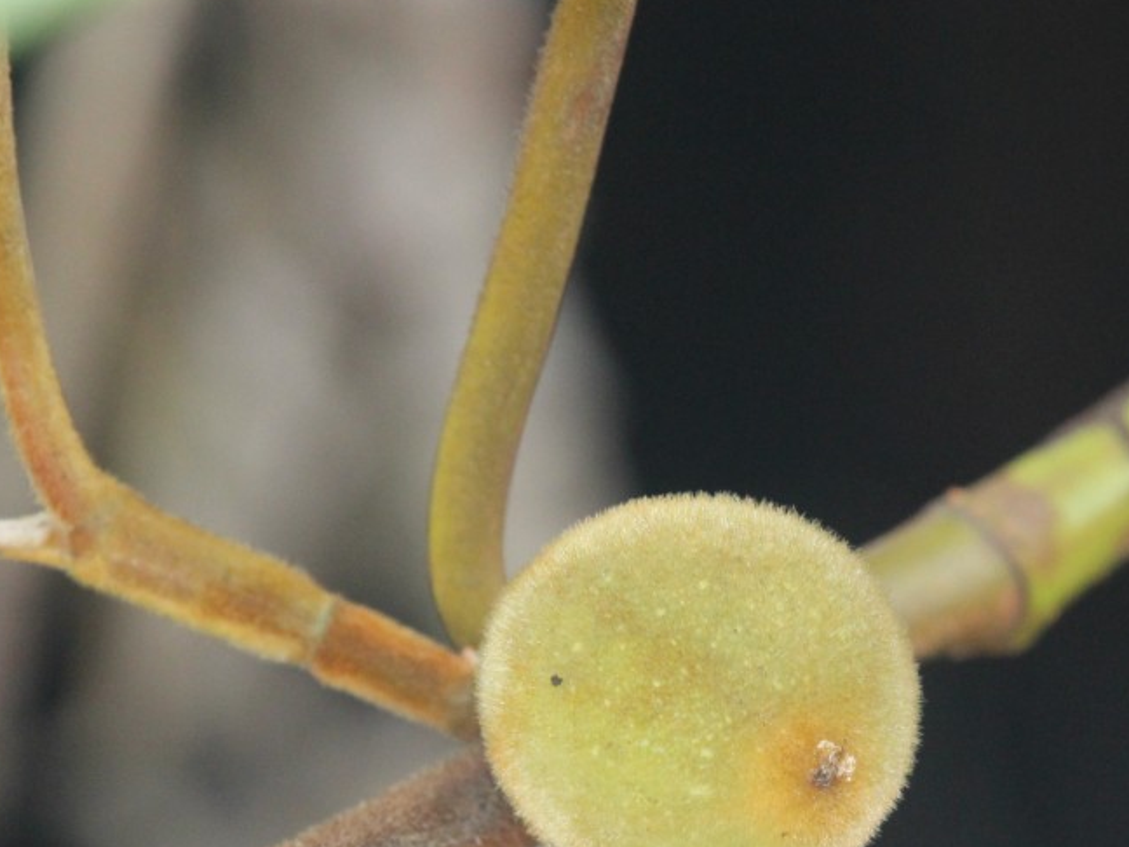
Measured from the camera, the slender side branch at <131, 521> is 82 millimeters away.
